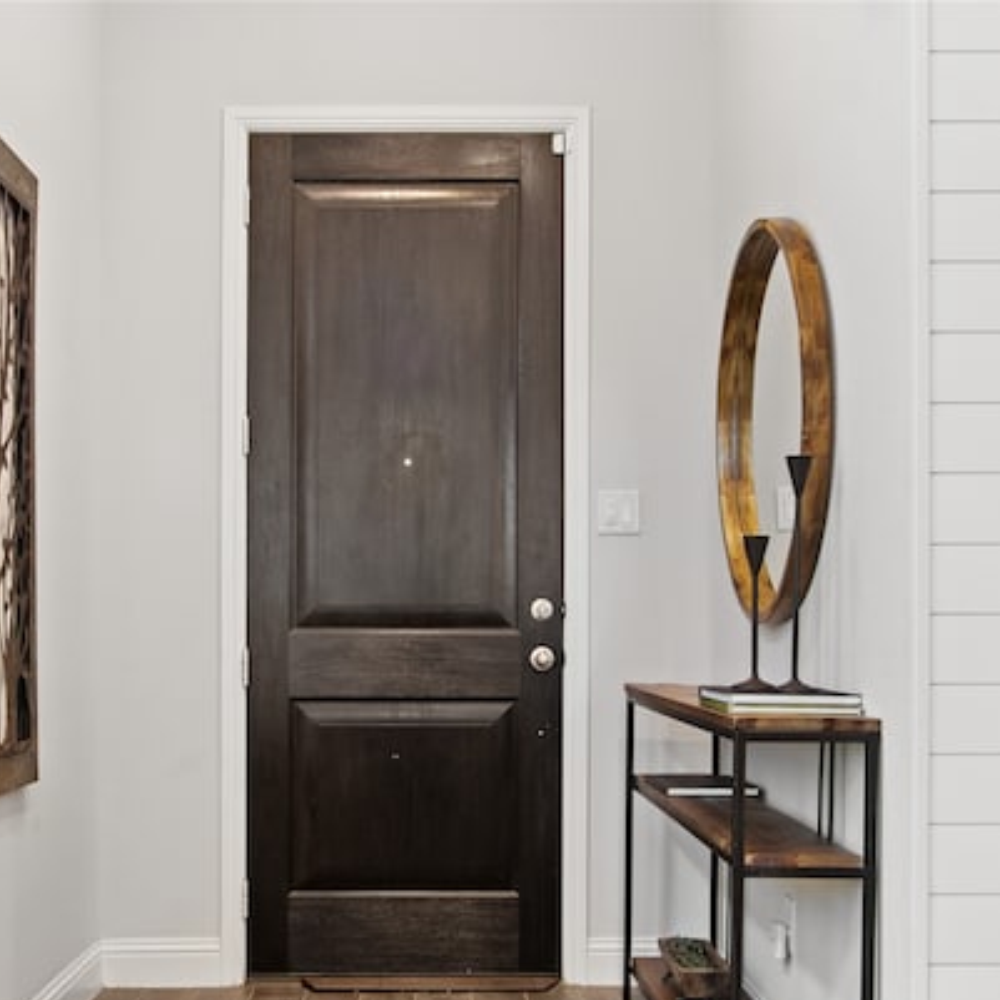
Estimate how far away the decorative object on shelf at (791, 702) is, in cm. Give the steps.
Endpoints: (700, 699), (864, 706)
Real size: about 29.0 cm
Size in pixels = sqrt((864 - 700)^2 + (706 - 699)^2) = 164 px
Focal length: about 1500 px
Distance = focal length * real size / size in pixels = 1500 * 29.0 / 164 = 265.2 cm
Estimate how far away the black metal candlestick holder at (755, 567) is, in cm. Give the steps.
Endpoints: (754, 533), (753, 693)
Real size: about 31.4 cm
Size in pixels = sqrt((754 - 753)^2 + (693 - 533)^2) = 160 px
Distance = focal length * real size / size in pixels = 1500 * 31.4 / 160 = 294.4 cm
